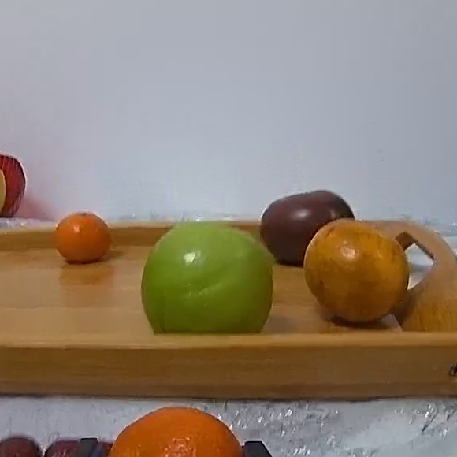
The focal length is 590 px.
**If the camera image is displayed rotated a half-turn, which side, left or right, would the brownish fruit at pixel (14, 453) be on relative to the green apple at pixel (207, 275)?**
Right

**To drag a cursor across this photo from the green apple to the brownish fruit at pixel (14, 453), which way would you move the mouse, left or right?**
Left

